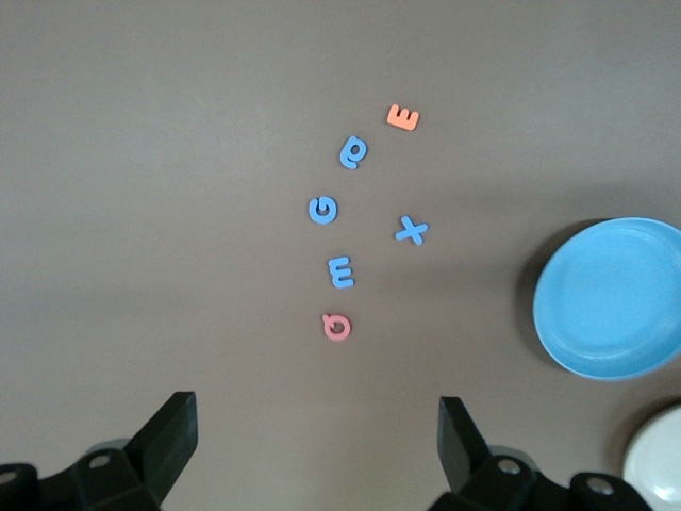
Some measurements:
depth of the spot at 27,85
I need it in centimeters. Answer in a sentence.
That's 46.6 centimetres.
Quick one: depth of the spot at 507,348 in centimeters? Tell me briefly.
Depth: 52.3 centimetres.
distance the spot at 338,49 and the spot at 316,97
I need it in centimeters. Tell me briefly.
5.5 centimetres
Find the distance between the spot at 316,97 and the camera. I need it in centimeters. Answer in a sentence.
It's 46.0 centimetres away.
